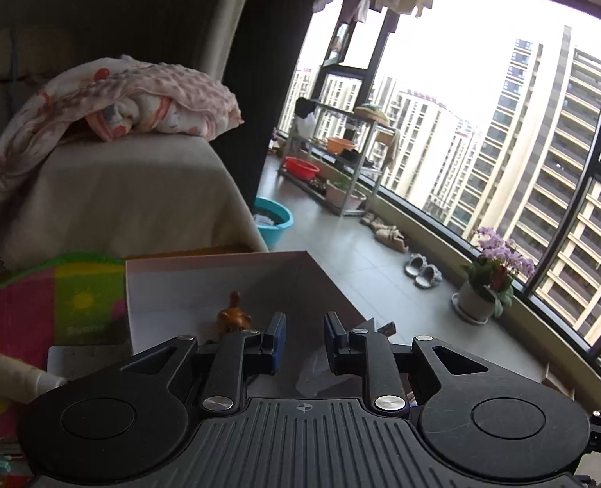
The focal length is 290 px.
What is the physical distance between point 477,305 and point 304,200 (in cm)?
143.4

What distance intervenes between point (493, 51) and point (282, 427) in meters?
2.457

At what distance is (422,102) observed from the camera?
2.011 meters

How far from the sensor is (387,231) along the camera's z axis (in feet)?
6.434

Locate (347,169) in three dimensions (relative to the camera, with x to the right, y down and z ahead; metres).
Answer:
(0.398, -0.627, 2.393)

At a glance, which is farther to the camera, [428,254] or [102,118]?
[428,254]

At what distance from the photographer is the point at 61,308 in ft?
0.705

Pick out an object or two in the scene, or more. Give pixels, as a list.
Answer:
- cream tube (13, 374)

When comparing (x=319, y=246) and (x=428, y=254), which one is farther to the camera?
(x=428, y=254)

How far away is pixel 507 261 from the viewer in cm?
126.2

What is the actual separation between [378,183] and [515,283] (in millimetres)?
1243

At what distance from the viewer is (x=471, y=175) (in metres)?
1.894

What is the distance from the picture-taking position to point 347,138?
2.356 metres

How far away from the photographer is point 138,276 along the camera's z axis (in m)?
0.229

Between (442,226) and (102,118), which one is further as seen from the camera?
(442,226)

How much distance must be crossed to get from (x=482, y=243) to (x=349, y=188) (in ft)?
3.278

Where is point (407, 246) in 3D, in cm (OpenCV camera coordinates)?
(73.5, 1.3, 192.6)

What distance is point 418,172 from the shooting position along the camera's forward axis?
7.123 feet
